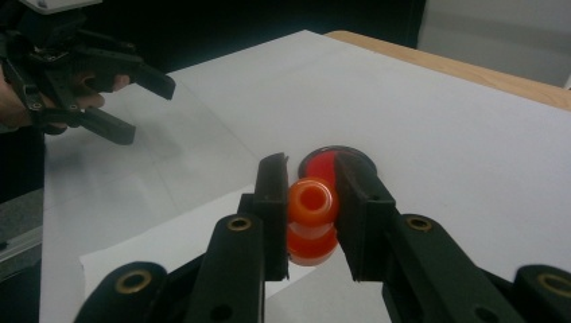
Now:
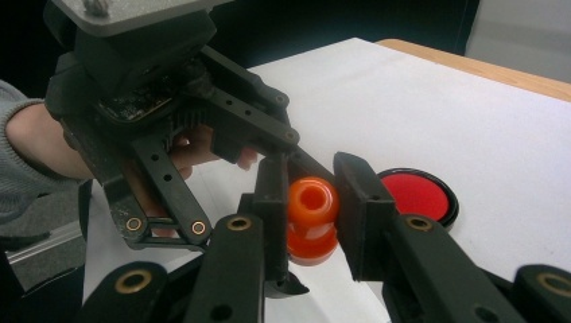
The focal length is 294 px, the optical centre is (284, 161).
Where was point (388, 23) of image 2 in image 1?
[341, 15]
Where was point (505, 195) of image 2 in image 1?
[417, 165]
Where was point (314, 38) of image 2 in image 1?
[268, 31]
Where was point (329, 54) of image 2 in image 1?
[278, 47]
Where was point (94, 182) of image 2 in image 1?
[45, 179]
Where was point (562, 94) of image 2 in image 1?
[477, 78]
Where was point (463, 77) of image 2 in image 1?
[396, 64]
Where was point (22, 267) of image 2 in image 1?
out of view
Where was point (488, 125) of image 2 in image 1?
[411, 107]
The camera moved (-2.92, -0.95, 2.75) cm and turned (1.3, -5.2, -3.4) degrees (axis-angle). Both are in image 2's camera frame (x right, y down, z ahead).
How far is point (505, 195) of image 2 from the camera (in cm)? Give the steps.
In image 1: (417, 165)
Lens distortion: small
With the camera's turn undone = (417, 165) rotated by (-1.3, 5.2, 3.4) degrees = (450, 181)
Disparity in x = 450 - 505 = -55 px
Pixels from centre = 450 - 284 = 166 px
Depth = (focal length * move right - pixels from centre * move ahead) / disparity = (294 * (-2.92) - 166 * 2.75) / (-55) = (-858.48 - 456.5) / (-55) = -1314.98 / (-55) = 23.9 cm
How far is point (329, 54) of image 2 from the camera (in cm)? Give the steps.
In image 1: (278, 47)
Lens distortion: small
With the camera's turn undone = (278, 47) rotated by (-1.3, 5.2, 3.4) degrees = (311, 55)
Disparity in x = 311 - 329 = -18 px
Pixels from centre = 311 - 284 = 27 px
Depth = (focal length * move right - pixels from centre * move ahead) / disparity = (294 * (-2.92) - 27 * 2.75) / (-18) = (-858.48 - 74.25) / (-18) = -932.73 / (-18) = 51.8 cm
